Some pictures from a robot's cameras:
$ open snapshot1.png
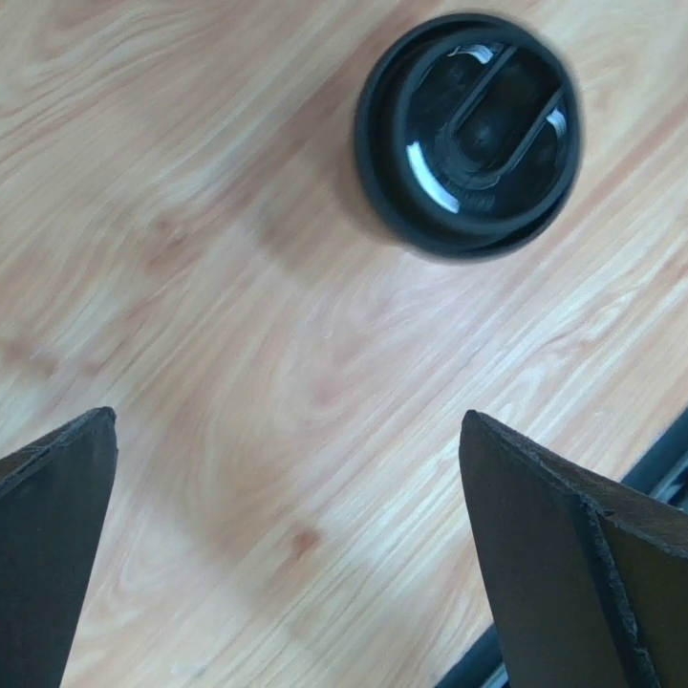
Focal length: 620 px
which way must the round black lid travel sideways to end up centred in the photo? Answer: left
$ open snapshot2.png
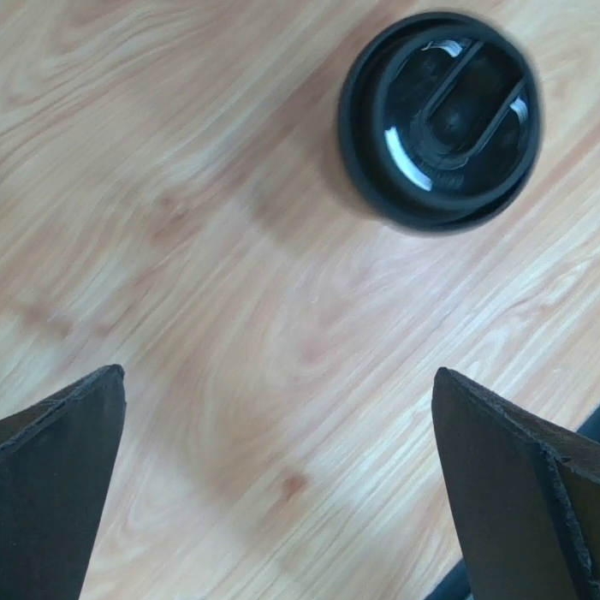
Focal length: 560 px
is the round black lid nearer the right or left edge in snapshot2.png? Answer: right
